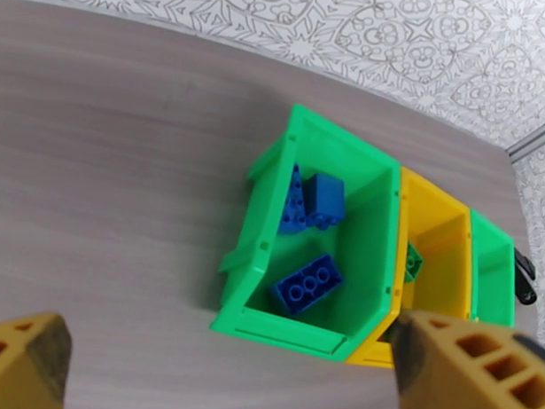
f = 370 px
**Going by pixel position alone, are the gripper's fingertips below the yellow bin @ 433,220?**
yes

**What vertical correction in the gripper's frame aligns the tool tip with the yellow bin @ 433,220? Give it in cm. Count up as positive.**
-13.7

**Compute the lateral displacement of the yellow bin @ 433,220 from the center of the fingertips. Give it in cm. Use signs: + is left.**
-23.3

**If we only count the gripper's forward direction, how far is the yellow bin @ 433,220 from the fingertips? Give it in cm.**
22.8

